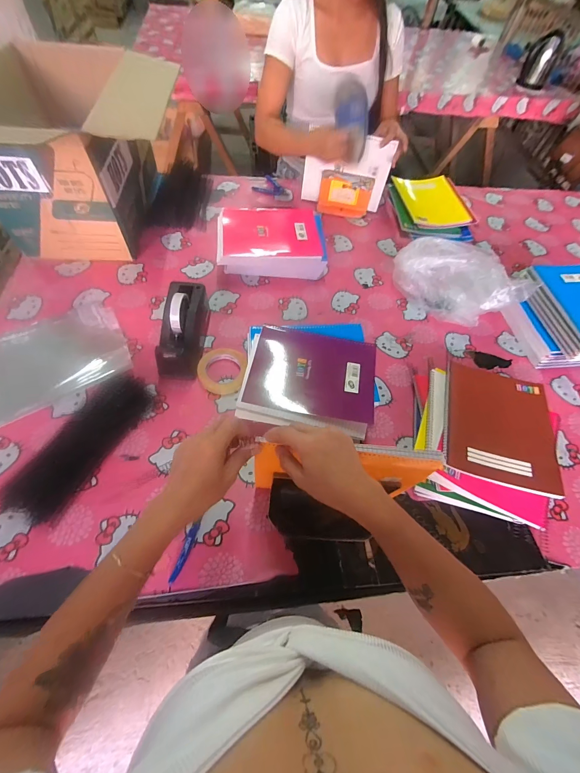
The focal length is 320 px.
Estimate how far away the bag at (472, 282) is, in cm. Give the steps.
Edge pixels: (395, 255), (525, 298)
Actual span ~ 35.8 cm
Span in the image = sqrt((525 - 395)**2 + (298 - 255)**2) = 137 px
Depth = focal length * actual span / span in the image = 320 * 35.8 / 137 = 83.6 cm
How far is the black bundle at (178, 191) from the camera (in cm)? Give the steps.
Edge pixels: (180, 161), (180, 229)
Actual span ~ 21.4 cm
Span in the image = 229 - 161 = 68 px
Depth = focal length * actual span / span in the image = 320 * 21.4 / 68 = 100.7 cm
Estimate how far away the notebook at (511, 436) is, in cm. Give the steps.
Edge pixels: (449, 357), (562, 497)
Actual span ~ 36.4 cm
Span in the image = sqrt((562 - 449)**2 + (497 - 357)**2) = 180 px
Depth = focal length * actual span / span in the image = 320 * 36.4 / 180 = 64.7 cm
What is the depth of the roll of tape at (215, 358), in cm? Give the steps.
Edge pixels: (196, 372), (245, 372)
Actual span ~ 10.6 cm
Span in the image = 245 - 196 = 49 px
Depth = focal length * actual span / span in the image = 320 * 10.6 / 49 = 69.2 cm
